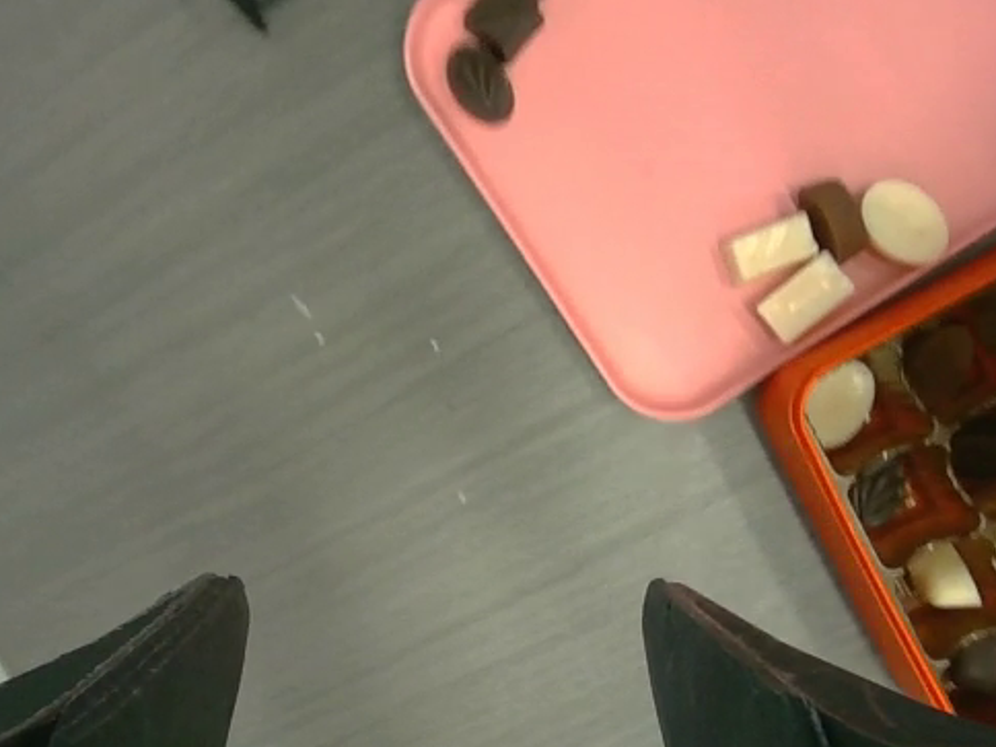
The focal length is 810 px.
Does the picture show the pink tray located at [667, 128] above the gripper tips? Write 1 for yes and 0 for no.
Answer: 1
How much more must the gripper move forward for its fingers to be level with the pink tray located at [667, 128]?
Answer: 264 mm
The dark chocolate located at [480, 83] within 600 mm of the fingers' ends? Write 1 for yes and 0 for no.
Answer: 1
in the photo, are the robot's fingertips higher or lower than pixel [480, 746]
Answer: higher
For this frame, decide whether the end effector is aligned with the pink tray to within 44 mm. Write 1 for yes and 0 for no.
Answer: 0
